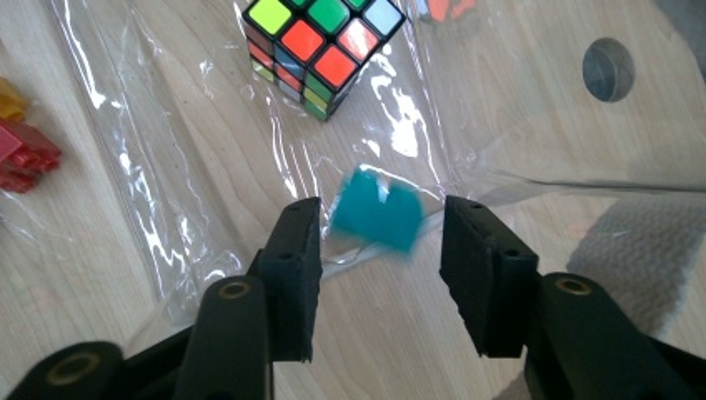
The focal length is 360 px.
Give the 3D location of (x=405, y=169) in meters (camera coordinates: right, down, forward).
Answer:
(0.035, -0.020, 0.237)

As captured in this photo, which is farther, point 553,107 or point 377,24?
point 553,107

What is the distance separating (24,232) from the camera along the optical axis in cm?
18.9

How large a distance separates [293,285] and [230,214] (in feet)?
0.505

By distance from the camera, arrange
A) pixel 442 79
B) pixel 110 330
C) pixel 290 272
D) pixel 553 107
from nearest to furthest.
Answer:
pixel 290 272 < pixel 110 330 < pixel 442 79 < pixel 553 107

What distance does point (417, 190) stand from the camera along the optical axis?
9.41 inches

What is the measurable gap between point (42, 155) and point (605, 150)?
0.363m

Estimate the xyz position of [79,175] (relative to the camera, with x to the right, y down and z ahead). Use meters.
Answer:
(-0.148, -0.013, 0.195)

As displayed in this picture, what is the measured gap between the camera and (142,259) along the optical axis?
0.664ft

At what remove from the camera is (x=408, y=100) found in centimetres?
23.9

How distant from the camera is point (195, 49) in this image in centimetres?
20.8

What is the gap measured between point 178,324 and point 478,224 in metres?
0.189

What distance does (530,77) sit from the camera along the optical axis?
0.262 meters

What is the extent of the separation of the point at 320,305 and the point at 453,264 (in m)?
0.148

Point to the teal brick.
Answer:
[375, 215]

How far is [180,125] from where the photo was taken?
0.207 meters

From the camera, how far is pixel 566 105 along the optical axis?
269mm

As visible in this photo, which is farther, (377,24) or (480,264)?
(377,24)
